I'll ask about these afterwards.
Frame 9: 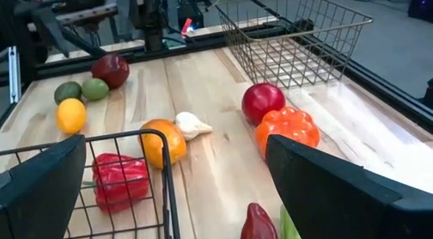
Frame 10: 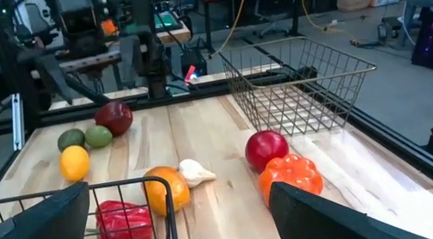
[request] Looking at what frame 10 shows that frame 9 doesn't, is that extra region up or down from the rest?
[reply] up
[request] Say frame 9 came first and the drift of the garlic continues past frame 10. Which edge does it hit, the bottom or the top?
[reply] the bottom
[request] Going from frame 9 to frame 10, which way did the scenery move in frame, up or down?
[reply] down
